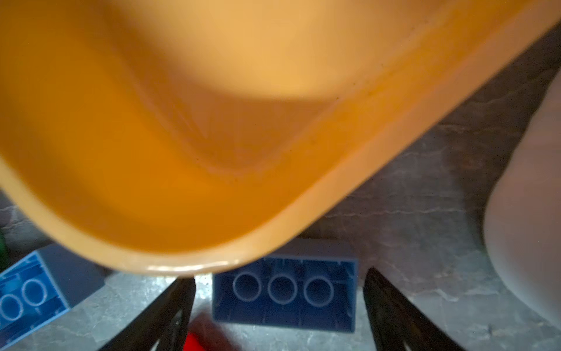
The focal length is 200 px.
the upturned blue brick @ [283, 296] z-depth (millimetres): 91
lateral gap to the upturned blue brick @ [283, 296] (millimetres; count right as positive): 4
